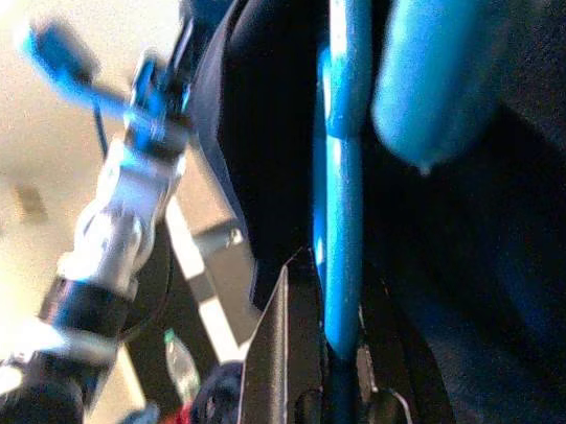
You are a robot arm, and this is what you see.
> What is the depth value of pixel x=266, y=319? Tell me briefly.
It's roughly 77 mm from the lens.
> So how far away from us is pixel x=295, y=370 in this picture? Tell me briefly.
64 mm, roughly.
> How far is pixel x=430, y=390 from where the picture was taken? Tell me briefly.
Roughly 67 mm.
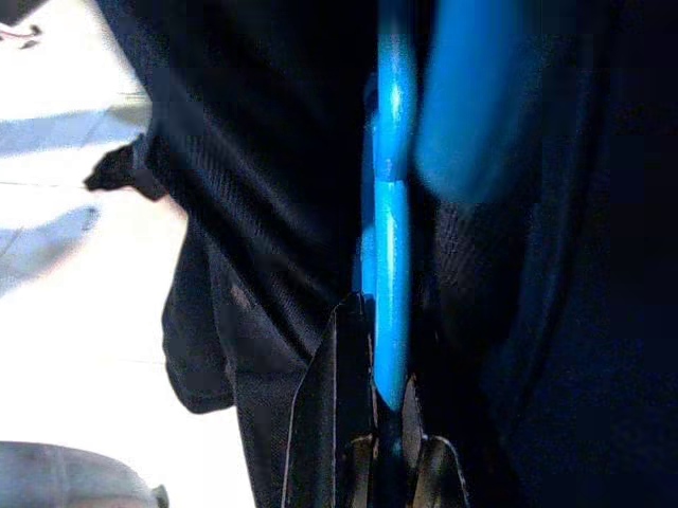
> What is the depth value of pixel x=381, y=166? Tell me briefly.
It's roughly 64 mm from the lens.
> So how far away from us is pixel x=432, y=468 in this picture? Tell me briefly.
64 mm, roughly.
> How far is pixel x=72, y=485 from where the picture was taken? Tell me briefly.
Roughly 387 mm.
